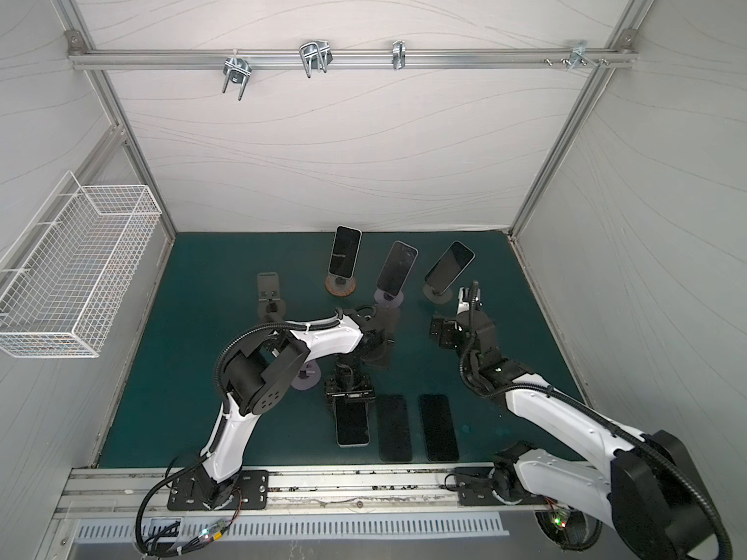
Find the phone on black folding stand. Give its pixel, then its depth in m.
(441, 436), 0.822 m
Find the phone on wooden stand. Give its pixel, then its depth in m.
(349, 238), 1.008 m
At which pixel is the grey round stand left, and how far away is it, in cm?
(271, 308), 105.8 cm
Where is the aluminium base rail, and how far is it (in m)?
(91, 492), 0.763 m
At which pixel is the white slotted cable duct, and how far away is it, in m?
(474, 526), 0.714 m
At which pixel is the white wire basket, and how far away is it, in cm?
(59, 296), 69.1 cm
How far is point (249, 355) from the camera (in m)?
0.542
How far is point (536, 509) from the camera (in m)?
0.732
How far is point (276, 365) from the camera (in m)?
0.525
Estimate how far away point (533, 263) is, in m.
1.220
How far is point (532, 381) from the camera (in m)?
0.592
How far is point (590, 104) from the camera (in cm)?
91.8
